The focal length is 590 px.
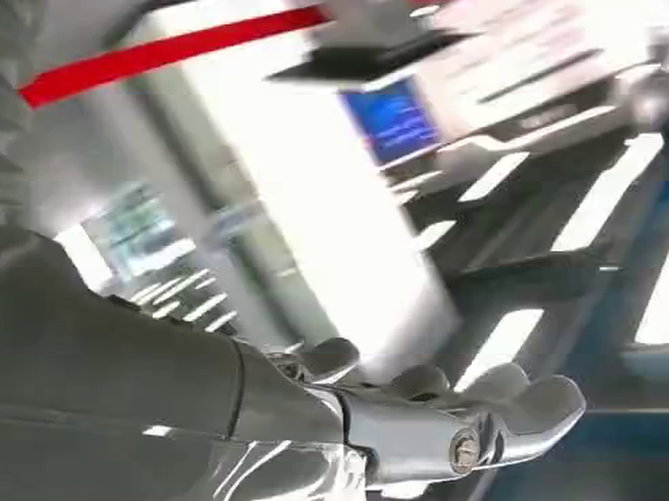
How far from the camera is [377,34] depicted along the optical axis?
1.300 m

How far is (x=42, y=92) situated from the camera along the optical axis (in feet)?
3.405

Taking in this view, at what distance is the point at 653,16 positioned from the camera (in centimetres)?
154.3

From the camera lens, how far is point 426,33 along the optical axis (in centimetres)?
137.2
